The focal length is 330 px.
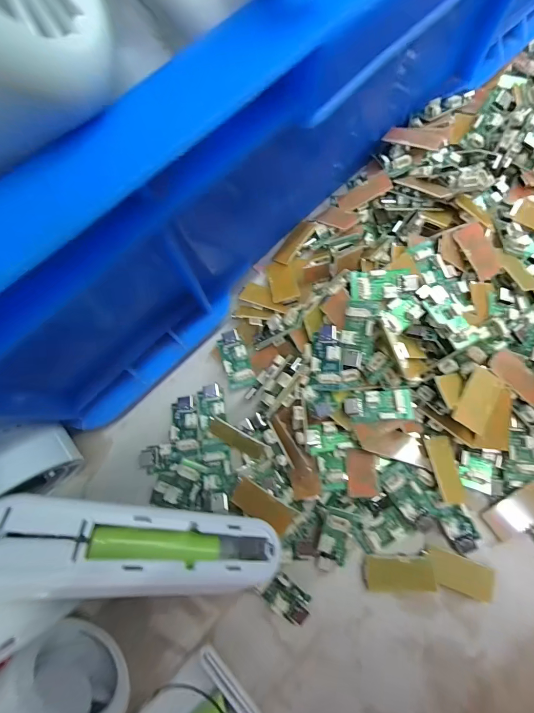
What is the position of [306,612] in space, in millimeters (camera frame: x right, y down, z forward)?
(19, 120, 153)

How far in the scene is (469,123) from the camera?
192 mm

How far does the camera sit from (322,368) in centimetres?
16.2

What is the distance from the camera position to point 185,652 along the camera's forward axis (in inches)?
6.10

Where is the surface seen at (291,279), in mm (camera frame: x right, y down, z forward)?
(14, -44, 185)

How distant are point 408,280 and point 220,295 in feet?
0.317

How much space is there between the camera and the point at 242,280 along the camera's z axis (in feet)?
0.629

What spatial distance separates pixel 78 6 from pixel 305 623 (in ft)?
0.724

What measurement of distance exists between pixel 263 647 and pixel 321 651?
0.027 metres

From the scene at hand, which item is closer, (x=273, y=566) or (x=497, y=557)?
(x=273, y=566)

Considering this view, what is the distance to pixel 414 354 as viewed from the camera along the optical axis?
0.163 meters

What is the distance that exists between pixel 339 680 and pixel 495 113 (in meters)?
0.308

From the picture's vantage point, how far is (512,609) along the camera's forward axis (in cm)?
14.9

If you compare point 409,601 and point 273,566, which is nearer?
point 273,566

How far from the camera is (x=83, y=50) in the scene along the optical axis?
66 millimetres

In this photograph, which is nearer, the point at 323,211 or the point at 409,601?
the point at 409,601

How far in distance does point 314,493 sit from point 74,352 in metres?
0.129

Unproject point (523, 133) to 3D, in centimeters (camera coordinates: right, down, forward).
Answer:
(14.8, -12.9, 18.8)

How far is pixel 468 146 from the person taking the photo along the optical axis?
0.195 metres

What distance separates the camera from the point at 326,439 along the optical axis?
0.166 meters

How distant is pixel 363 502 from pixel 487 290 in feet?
0.428
